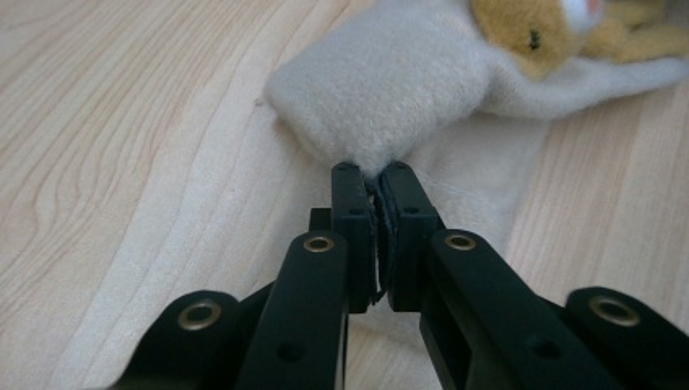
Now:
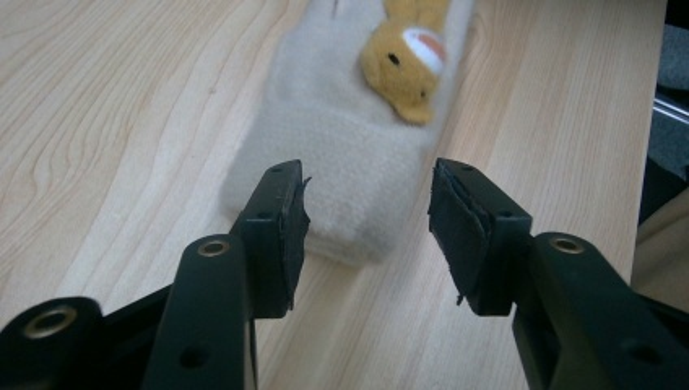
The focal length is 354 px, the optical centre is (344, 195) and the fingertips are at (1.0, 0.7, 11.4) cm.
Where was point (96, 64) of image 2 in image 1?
[118, 64]
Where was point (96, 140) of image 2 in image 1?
[114, 163]
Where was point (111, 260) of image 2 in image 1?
[127, 328]
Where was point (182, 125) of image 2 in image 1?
[220, 147]
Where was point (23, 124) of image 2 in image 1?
[27, 139]
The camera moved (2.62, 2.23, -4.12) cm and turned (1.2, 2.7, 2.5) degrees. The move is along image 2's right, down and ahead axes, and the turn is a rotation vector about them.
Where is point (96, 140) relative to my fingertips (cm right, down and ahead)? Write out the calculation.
Match in image 1: (114, 163)
Lens distortion: small
Without the rotation = (114, 163) rotated by (-1.2, -2.7, -2.5) degrees = (89, 180)
Disparity in y = 180 - 140 = 40 px
Pixels from centre = 180 - 195 = -15 px
Depth = (focal length × move down - pixels from centre × move ahead) / disparity = (354 × 2.23 - (-15) × (-4.12)) / 40 = (789.42 - 61.8) / 40 = 727.62 / 40 = 18.2 cm
Right of the camera ≈ -12.9 cm
Down from the camera ≈ -2.8 cm
From the fingertips = (right, down, depth) - fingertips = (-12.9, -2.8, 18.2) - (1.0, 0.7, 11.4) = (-13.9, -3.5, 6.8) cm
Between the fingers? no
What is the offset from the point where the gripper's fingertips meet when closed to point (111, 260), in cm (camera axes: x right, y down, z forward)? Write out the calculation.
Match in image 1: (127, 328)
Lens distortion: small
Without the rotation = (127, 328) rotated by (-1.2, -2.7, -2.5) degrees = (108, 351)
Disparity in y = 351 - 260 = 91 px
Pixels from centre = 351 - 195 = 156 px
Depth = (focal length × move down - pixels from centre × move ahead) / disparity = (354 × 2.23 - 156 × (-4.12)) / 91 = (789.42 - (-642.72)) / 91 = 1432.14 / 91 = 15.7 cm
Right of the camera ≈ -10.5 cm
Down from the camera ≈ 2.9 cm
From the fingertips = (right, down, depth) - fingertips = (-10.5, 2.9, 15.7) - (1.0, 0.7, 11.4) = (-11.5, 2.2, 4.3) cm
Between the fingers? no
